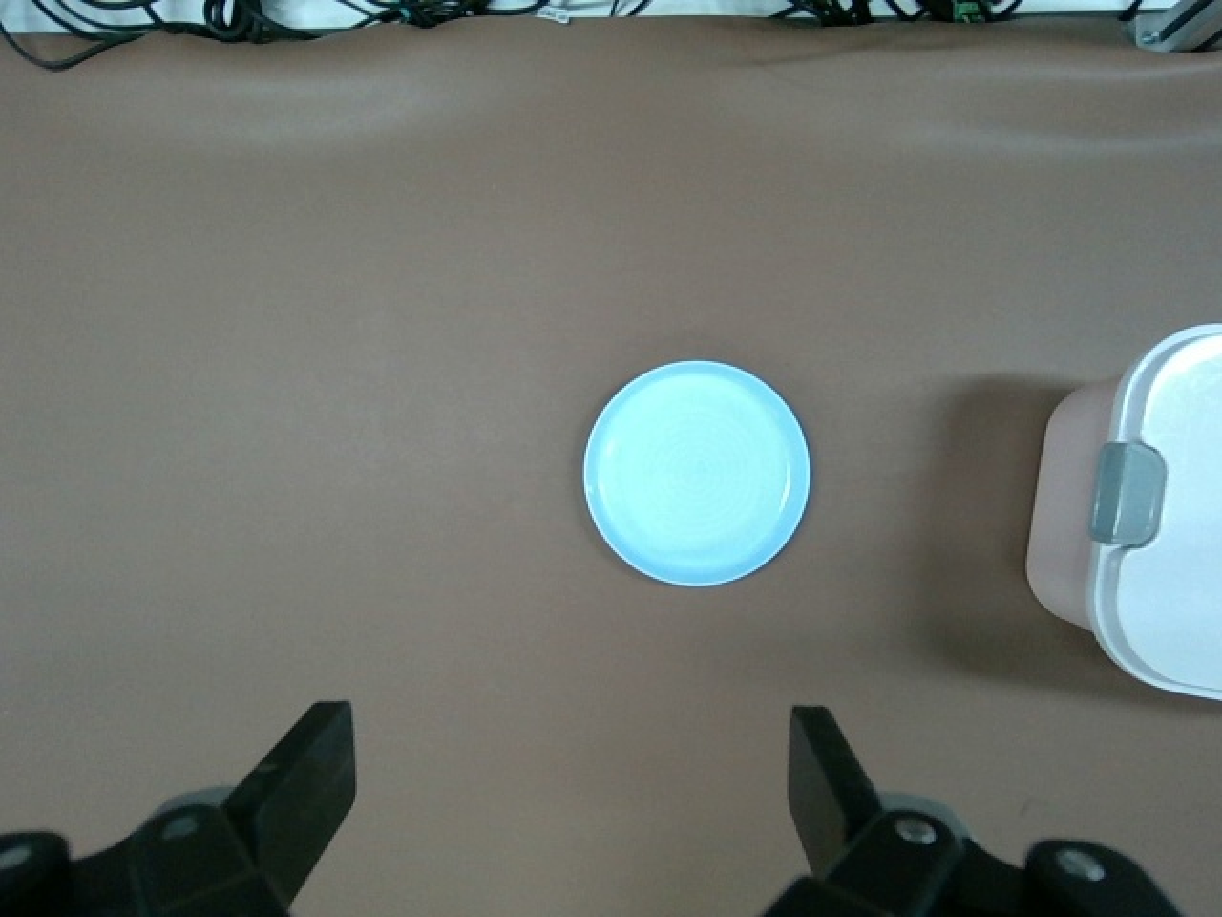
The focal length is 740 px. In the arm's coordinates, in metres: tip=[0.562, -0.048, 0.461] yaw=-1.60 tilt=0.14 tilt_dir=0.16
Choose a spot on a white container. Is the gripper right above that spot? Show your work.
White container: pixel (1127, 524)
Where the gripper would land: (621, 566)
Offset right in the picture ≈ 0.324 m
Offset up in the picture ≈ 0.035 m
Picture right, in the arm's axes = (cos(yaw), sin(yaw)) = (cos(-1.60), sin(-1.60)) = (-0.029, -1.000)
Picture up, in the arm's axes = (-sin(yaw), cos(yaw)) = (1.000, -0.029)
Move = offset right × picture right + offset up × picture up = 0.324 × (-0.029, -1.000) + 0.035 × (1.000, -0.029) = (0.026, -0.325) m
Goal = tip + move = (0.562, -0.048) + (0.026, -0.325) = (0.588, -0.373) m
Length of the move = √(0.026² + (-0.325)²) = 0.326 m
Lined up (within 0.02 m)? 0.326 ≥ 0.02, so no
